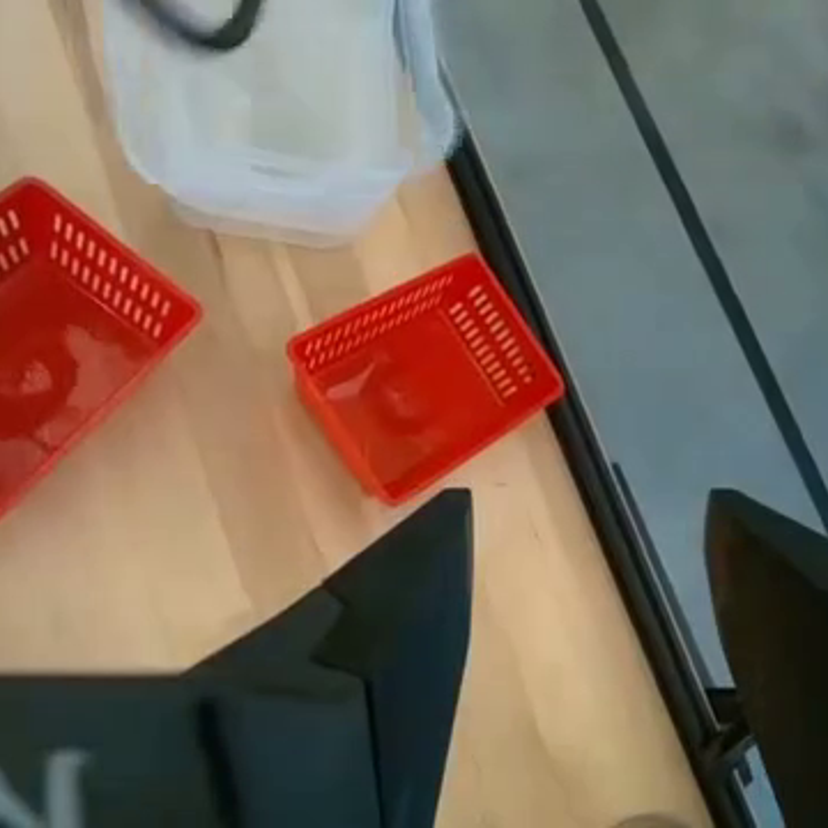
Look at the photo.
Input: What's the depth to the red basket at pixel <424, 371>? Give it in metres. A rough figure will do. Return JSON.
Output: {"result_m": 0.53}
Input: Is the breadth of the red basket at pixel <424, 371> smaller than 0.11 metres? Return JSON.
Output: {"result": false}
